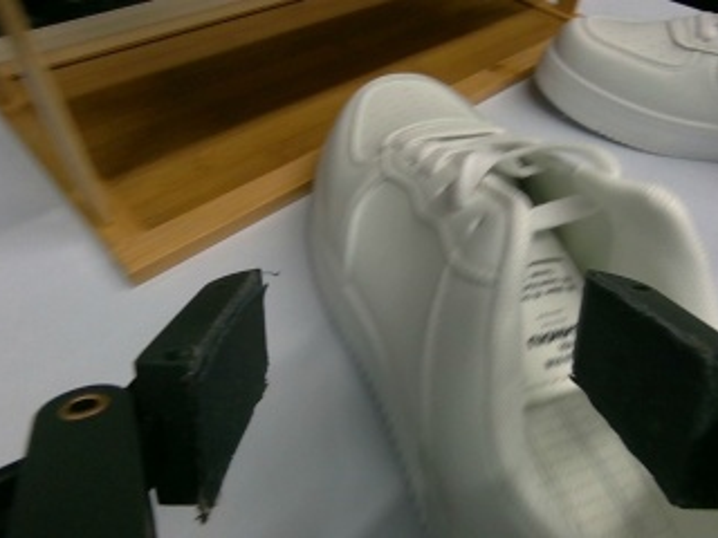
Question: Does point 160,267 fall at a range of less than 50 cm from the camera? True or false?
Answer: True.

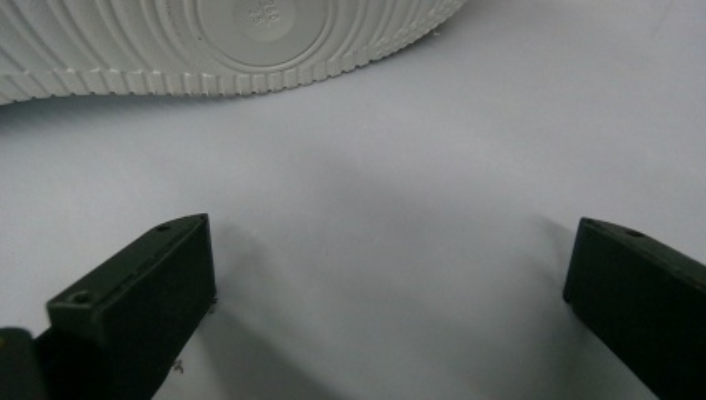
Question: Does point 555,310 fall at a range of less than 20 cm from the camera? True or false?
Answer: True.

